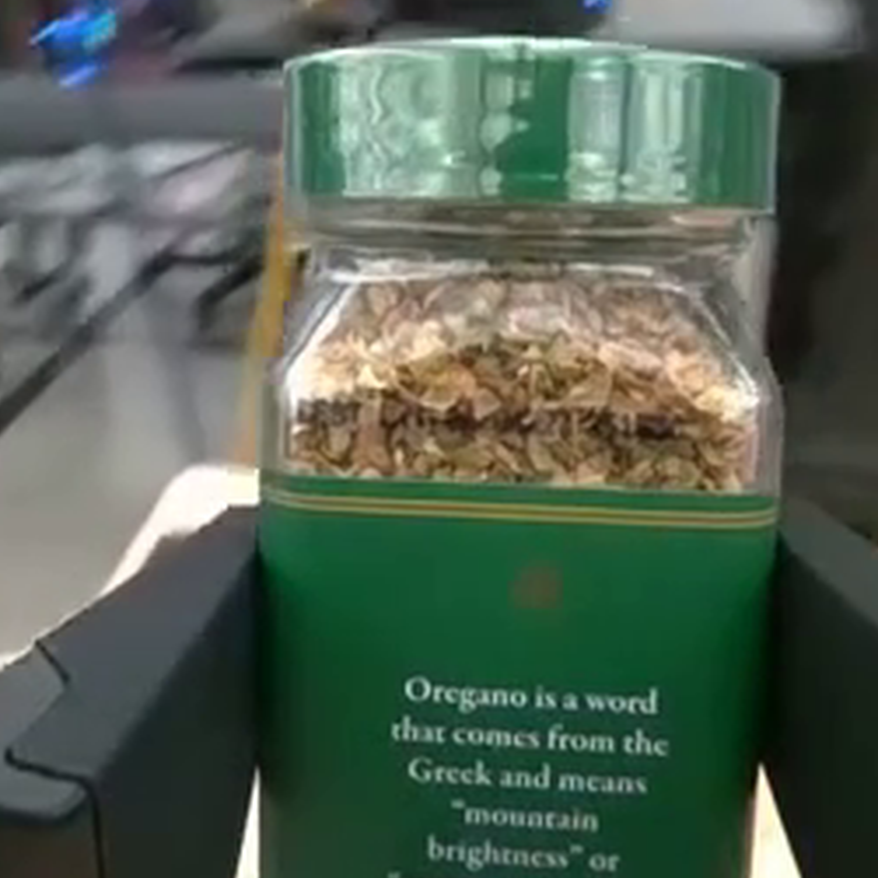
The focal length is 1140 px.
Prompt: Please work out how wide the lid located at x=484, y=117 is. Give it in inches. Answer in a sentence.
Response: The lid located at x=484, y=117 is roughly 0.5 in across.

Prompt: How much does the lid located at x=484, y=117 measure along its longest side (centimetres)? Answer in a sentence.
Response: The actual length of the lid located at x=484, y=117 is close to 4.0 cm.

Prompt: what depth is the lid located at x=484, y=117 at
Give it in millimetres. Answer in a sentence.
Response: The z-distance from the camera to the lid located at x=484, y=117 is 85 mm.

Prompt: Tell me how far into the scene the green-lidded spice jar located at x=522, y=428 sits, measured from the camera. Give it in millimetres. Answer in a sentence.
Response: Relative to the camera, the green-lidded spice jar located at x=522, y=428 sits at a depth of 87 mm.

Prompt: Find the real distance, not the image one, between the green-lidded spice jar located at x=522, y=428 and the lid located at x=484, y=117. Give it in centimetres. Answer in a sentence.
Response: The distance separating the green-lidded spice jar located at x=522, y=428 and the lid located at x=484, y=117 is roughly 2.4 cm.

